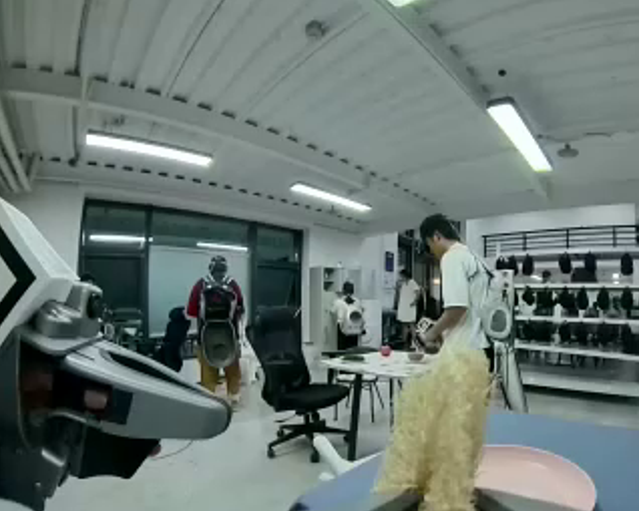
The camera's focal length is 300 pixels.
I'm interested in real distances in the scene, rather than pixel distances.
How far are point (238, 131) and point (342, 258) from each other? 3.10 meters
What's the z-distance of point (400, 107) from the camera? 2.67 meters
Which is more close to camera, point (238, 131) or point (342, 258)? Point (238, 131)
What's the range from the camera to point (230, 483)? 1.68 meters
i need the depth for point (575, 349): 2.41 meters
